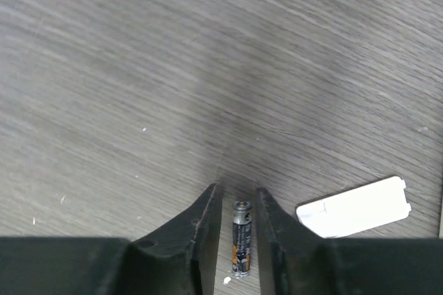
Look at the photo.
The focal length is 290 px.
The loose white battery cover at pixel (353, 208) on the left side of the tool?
no
